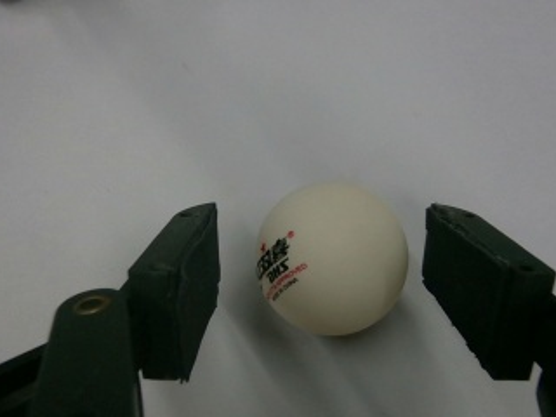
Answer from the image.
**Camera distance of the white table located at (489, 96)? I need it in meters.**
0.15 meters

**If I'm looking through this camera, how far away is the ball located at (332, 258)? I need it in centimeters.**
8 centimeters

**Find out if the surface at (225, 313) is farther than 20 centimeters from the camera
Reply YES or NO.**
NO

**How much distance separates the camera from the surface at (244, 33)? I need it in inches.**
6 inches

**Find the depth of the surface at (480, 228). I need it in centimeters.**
8 centimeters

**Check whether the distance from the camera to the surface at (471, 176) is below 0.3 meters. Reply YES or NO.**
YES

